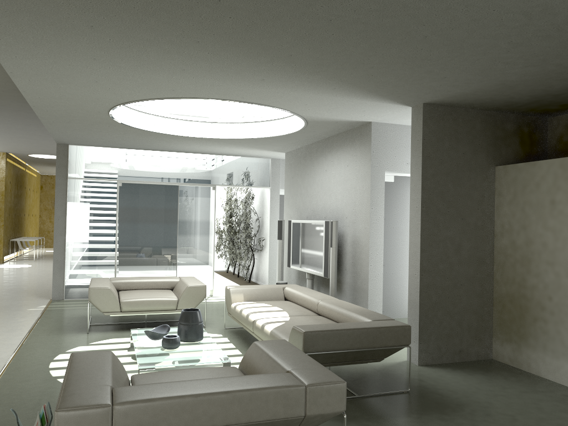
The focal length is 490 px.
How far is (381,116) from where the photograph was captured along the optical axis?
5748 mm

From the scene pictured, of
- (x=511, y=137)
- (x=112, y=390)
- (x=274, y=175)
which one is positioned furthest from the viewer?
(x=274, y=175)

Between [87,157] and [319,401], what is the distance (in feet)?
24.0

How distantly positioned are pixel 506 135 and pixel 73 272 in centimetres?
714

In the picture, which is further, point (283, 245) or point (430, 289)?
point (283, 245)

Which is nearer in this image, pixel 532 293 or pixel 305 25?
pixel 305 25

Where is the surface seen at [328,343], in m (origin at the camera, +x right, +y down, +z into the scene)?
(0.36, 1.06, 3.99)

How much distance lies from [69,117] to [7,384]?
337cm

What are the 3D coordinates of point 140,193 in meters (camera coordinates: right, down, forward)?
(-2.61, -0.36, 8.92)

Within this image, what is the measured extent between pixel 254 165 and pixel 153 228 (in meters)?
2.30

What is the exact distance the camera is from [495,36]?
3.26m

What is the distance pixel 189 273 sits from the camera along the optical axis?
921 cm

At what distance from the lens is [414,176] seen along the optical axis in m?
5.18

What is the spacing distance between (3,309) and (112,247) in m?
1.98

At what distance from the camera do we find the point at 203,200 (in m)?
9.30

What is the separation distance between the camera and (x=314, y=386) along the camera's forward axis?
265 centimetres

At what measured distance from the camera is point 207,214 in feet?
30.6

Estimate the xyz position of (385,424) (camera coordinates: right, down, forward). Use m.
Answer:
(0.73, 1.52, 3.54)

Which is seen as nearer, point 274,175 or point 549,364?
point 549,364

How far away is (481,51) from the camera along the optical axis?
3543mm

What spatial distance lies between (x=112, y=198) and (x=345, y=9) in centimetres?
689

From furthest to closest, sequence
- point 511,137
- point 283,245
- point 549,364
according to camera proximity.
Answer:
1. point 283,245
2. point 511,137
3. point 549,364

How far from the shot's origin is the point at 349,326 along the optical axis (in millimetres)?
4106
